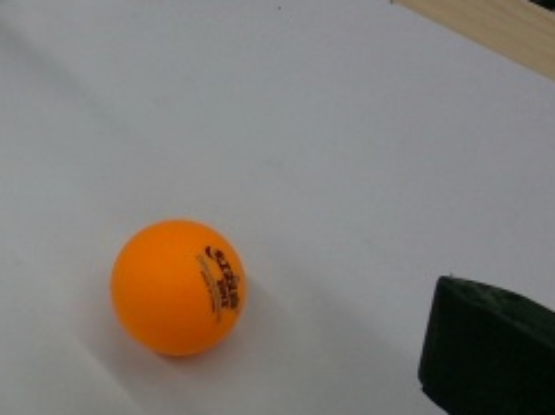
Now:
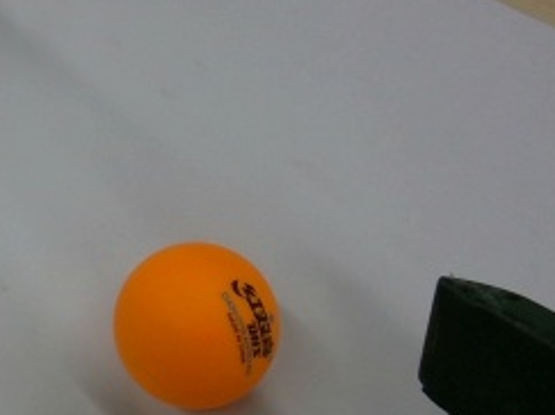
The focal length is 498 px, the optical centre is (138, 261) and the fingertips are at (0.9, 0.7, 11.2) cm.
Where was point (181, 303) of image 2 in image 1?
[164, 265]
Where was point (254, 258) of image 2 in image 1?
[226, 234]
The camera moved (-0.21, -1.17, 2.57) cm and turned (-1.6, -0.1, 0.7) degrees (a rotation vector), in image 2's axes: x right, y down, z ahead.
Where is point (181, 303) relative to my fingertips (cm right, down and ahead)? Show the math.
Same point in image 1: (164, 265)
Lens distortion: small
With the camera's turn undone = (164, 265) rotated by (1.6, 0.1, -0.7) degrees = (165, 251)
Disparity in y = 251 - 303 = -52 px
Pixels from centre = 251 - 261 = -10 px
Depth = (focal length × move down - pixels from centre × move ahead) / disparity = (498 × (-1.17) - (-10) × 2.57) / (-52) = (-582.66 - (-25.7)) / (-52) = -556.96 / (-52) = 10.7 cm
Right of the camera = (x - centre x) × depth / focal length = (181 - 138) × 10.7 / 498 = 0.9 cm
Down from the camera = (y - centre y) × depth / focal length = (303 - 261) × 10.7 / 498 = 0.9 cm
Offset = (right, down, depth) - fingertips = (0.9, 0.9, 10.7) - (0.9, 0.7, 11.2) = (0.0, 0.2, -0.5) cm
Between the fingers? yes
